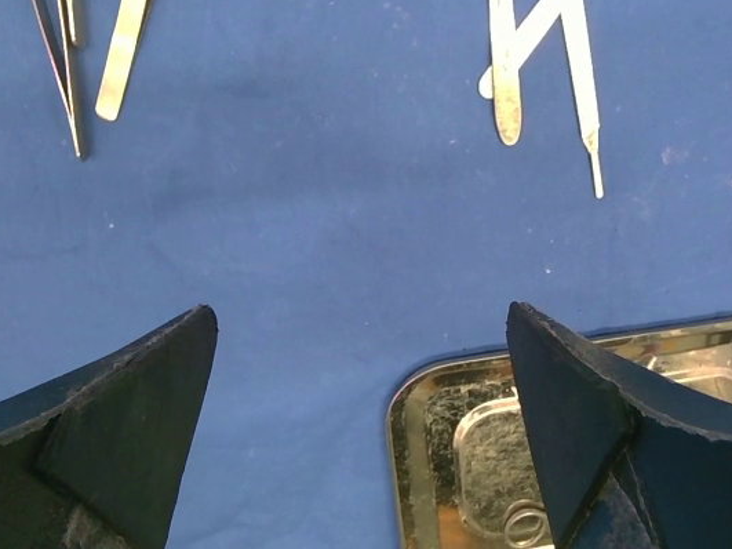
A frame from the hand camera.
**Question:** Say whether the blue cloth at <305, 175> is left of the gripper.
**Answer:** yes

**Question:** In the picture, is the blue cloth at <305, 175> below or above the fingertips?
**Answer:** above

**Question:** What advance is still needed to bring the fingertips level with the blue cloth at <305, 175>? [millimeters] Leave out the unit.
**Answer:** 97

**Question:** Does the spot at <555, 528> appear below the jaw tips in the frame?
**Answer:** yes

